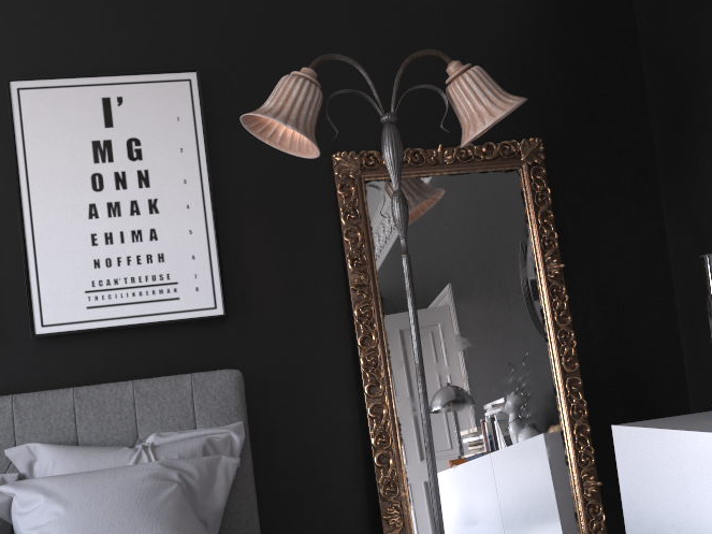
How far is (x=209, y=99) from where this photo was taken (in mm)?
4207

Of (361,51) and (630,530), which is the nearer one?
(630,530)

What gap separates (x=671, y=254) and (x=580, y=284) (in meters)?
0.48

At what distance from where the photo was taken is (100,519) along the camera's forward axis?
3174mm

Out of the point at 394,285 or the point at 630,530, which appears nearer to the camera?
the point at 630,530

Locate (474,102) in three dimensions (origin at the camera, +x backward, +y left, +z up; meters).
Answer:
(-3.63, -0.45, 0.62)

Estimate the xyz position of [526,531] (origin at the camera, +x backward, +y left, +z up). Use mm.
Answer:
(-4021, -734, -1136)

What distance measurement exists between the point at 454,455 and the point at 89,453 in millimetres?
1498

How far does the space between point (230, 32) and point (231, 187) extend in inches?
27.1

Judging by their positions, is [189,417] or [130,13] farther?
[130,13]

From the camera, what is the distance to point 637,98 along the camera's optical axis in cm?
457

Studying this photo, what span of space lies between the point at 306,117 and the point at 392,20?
1.13 meters

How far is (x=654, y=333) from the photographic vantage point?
443cm

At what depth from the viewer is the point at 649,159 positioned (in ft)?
14.9

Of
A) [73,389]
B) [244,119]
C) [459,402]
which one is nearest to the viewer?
[244,119]

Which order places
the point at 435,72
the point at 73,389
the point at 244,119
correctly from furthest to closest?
1. the point at 435,72
2. the point at 73,389
3. the point at 244,119

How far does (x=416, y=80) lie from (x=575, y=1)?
2.94ft

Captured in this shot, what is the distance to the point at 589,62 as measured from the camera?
14.9 ft

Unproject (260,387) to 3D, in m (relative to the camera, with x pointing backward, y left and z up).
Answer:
(-4.08, 0.41, -0.52)

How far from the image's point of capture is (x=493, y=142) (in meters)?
4.41

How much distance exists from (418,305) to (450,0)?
144 centimetres

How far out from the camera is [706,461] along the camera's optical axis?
309cm

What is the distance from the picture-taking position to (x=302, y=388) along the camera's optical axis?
4112 mm
